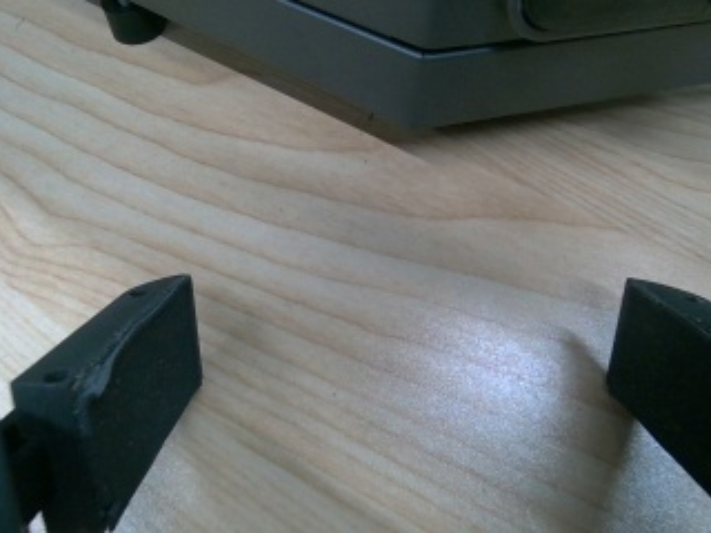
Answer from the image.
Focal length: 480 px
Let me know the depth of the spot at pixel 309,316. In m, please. 0.06
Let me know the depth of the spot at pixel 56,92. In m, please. 0.08
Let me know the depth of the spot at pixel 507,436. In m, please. 0.06
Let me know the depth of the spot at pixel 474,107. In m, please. 0.07
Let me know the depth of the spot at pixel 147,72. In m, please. 0.08
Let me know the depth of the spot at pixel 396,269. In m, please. 0.07
